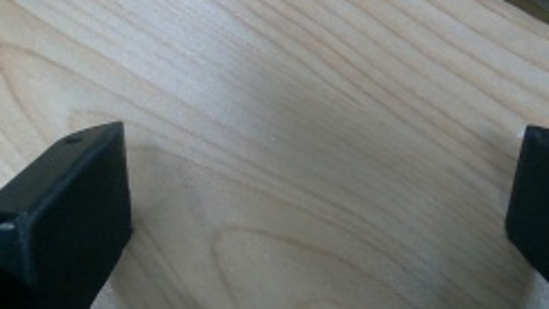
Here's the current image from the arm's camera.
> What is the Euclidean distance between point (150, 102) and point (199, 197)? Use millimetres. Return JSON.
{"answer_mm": 27}
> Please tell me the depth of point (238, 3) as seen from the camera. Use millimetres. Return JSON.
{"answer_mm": 127}
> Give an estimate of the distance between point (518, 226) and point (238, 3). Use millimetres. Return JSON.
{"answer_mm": 84}
